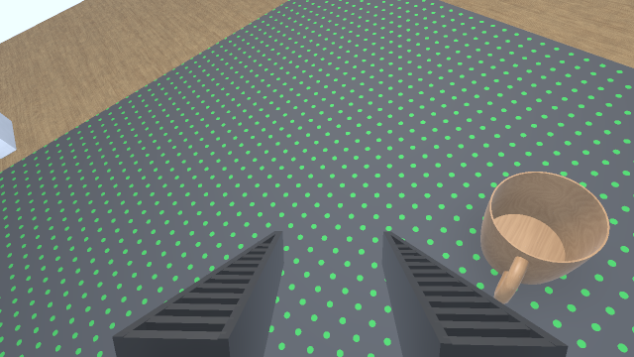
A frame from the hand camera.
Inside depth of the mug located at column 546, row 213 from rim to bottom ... 6cm
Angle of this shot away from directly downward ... 37°
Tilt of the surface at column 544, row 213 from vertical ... 8°
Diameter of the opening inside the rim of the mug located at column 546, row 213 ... 8cm
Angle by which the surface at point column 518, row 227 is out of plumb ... 90°
